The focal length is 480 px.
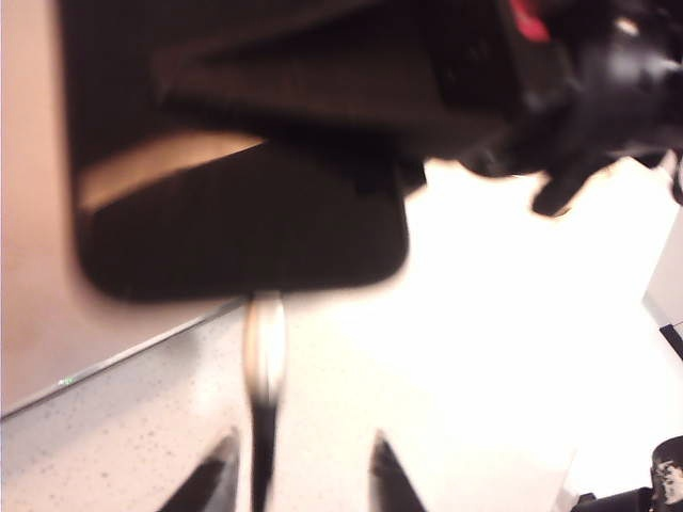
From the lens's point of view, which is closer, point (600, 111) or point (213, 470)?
point (213, 470)

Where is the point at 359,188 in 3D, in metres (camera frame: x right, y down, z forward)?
(0.002, -0.018, 0.122)

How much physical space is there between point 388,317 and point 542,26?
8.33 inches

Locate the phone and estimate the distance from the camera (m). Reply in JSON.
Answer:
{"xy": [247, 228], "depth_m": 0.109}

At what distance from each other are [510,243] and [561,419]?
167 mm

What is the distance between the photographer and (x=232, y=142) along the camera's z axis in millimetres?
113

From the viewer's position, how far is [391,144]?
120mm

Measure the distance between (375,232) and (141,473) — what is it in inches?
5.29

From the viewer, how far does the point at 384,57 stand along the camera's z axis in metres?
0.12

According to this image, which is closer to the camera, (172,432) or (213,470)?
(213,470)

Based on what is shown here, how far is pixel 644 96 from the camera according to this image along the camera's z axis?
0.14 metres

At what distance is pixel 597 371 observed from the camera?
0.43 metres

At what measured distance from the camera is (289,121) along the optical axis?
115mm

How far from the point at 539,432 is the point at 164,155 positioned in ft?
1.04

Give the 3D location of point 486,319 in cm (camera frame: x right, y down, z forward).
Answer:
(10.3, 4.7, 36.8)

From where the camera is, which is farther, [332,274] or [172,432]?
[172,432]

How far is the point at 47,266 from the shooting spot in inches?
7.06

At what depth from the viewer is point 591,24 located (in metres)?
0.12
